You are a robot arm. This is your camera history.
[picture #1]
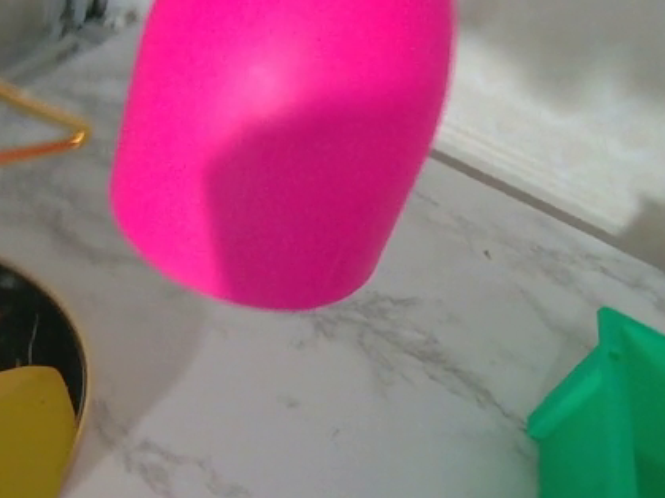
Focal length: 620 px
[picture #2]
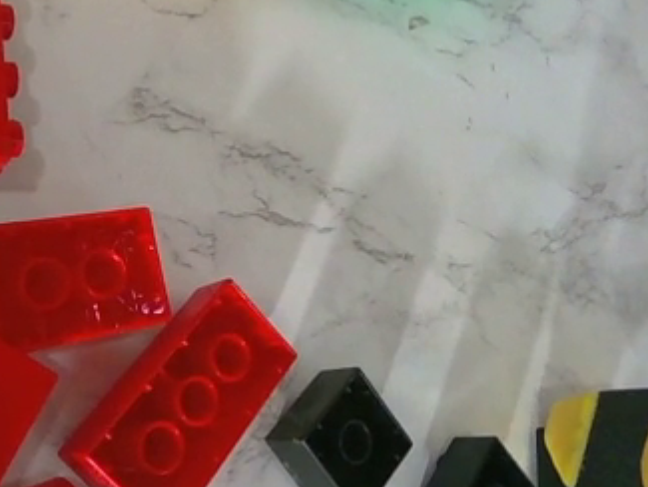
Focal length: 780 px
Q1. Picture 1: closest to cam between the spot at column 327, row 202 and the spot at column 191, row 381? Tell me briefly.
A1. The spot at column 327, row 202, it seems.

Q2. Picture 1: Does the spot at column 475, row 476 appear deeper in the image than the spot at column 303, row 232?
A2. Yes

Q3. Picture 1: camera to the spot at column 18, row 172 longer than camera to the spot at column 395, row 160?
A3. Yes

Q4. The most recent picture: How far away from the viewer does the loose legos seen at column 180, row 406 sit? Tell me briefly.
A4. 20.7 centimetres.

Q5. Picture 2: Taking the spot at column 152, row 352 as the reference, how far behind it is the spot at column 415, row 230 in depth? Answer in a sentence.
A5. The spot at column 415, row 230 is farther by 9.9 centimetres.

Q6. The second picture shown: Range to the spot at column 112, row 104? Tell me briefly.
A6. 23.5 centimetres, roughly.

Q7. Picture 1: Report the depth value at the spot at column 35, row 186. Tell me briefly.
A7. About 35.7 centimetres from the camera.

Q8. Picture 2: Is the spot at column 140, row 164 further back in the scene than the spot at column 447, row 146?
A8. No

